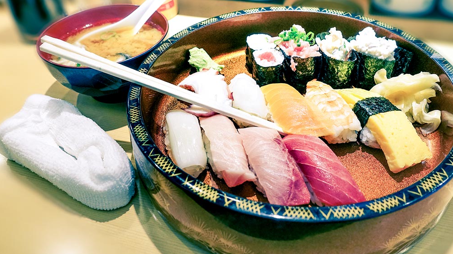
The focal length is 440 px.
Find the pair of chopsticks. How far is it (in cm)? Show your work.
Position in the image: (145, 81)
Edges: (41, 40), (281, 131)
Apparent size = sqrt((281 - 41)**2 + (131 - 40)**2) = 257 px
Real size ~ 18.4 cm
Distance from the camera = focal length * real size / apparent size = 440 * 18.4 / 257 = 31.5 cm
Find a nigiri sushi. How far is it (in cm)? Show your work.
Position in the image: (388, 128)
Edges: (351, 88), (418, 162)
Apparent size = sqrt((418 - 351)**2 + (162 - 88)**2) = 100 px
Real size ~ 7.3 cm
Distance from the camera = focal length * real size / apparent size = 440 * 7.3 / 100 = 32.1 cm
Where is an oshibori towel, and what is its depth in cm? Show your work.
Position in the image: (68, 152)
Edges: (13, 116), (133, 193)
Apparent size = sqrt((133 - 13)**2 + (193 - 116)**2) = 143 px
Real size ~ 10.3 cm
Distance from the camera = focal length * real size / apparent size = 440 * 10.3 / 143 = 31.7 cm
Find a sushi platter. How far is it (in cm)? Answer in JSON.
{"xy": [320, 139], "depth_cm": 31.9}
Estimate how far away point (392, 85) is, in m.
0.350
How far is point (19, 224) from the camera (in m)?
0.307
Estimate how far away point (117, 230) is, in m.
0.298
